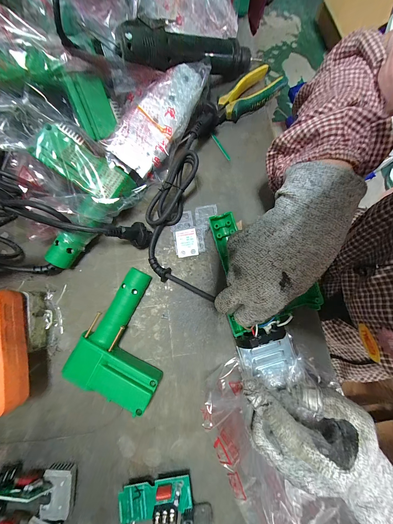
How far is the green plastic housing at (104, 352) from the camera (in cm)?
24.7
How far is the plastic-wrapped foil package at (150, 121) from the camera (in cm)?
26.8
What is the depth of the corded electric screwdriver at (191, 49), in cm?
28.4
